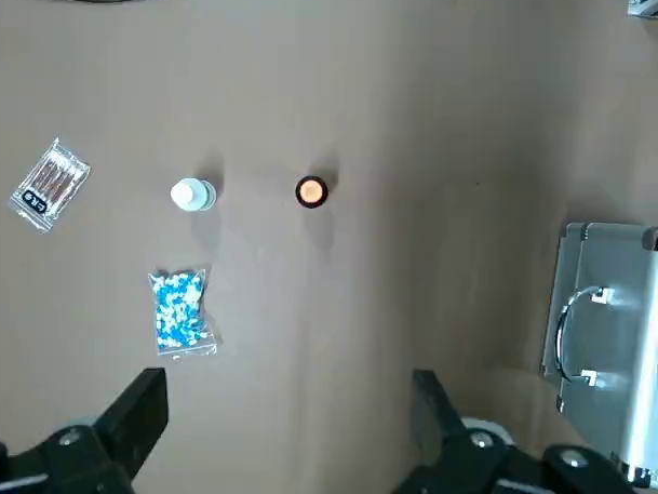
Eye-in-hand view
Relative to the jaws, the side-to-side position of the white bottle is 15.8 centimeters to the left.
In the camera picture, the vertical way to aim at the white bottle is up.
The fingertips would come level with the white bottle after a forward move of 40.9 centimeters.
